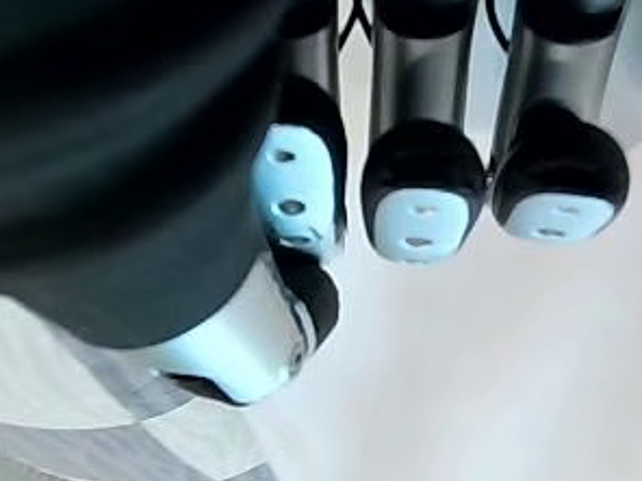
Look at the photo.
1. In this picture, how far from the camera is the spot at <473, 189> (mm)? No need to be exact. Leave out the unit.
98
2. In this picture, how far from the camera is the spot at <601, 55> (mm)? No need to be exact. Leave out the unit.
91
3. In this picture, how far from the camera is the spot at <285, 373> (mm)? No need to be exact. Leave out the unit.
106
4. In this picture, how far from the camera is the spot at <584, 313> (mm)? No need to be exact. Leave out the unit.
186
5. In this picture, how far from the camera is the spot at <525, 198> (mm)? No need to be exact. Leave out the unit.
94
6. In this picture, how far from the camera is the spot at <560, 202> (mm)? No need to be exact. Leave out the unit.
93
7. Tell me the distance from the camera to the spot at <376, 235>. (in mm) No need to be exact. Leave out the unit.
106
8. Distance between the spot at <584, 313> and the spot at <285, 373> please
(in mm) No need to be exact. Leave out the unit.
115
